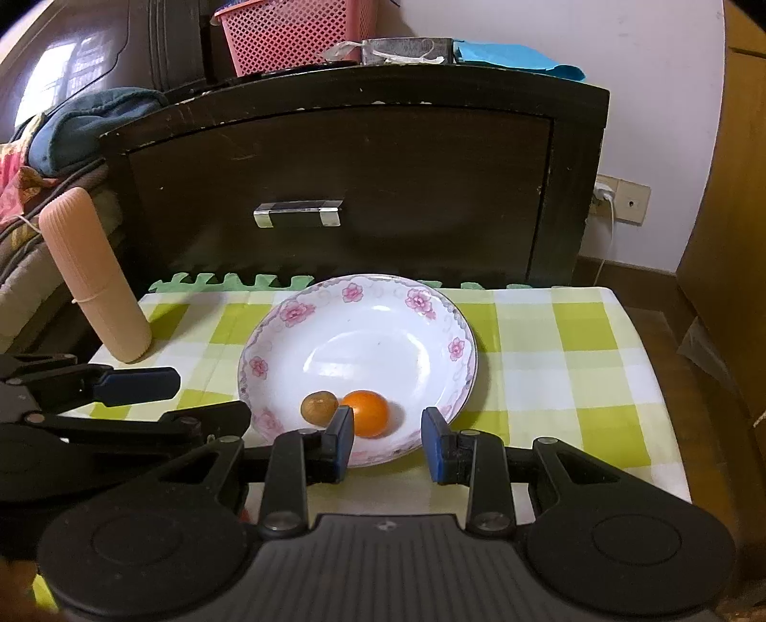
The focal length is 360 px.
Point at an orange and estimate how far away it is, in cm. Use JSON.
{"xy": [371, 406], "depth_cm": 23.1}
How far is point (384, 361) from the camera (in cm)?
29.0
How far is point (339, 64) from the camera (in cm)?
29.7
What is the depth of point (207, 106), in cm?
26.0
